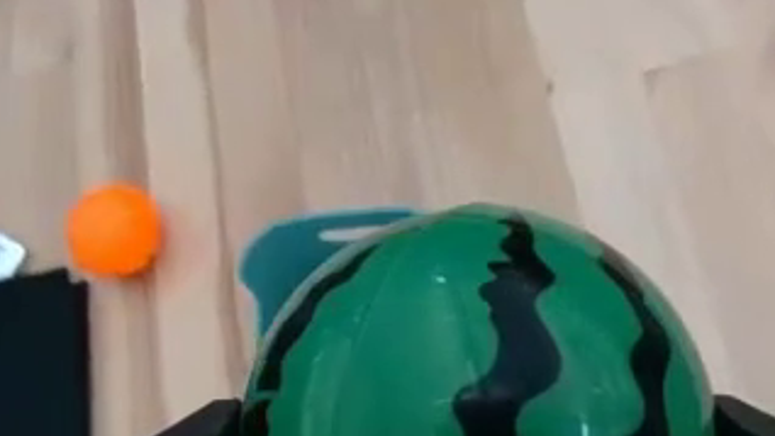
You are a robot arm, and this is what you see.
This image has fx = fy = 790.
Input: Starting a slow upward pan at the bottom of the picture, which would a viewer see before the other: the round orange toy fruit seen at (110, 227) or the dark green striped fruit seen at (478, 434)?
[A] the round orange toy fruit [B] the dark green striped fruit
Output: B
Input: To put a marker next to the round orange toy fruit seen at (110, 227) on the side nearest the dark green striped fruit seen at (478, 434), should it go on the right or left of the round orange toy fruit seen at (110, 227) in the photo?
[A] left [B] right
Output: B
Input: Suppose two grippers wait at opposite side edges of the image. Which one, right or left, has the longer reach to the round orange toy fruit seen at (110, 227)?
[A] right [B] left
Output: A
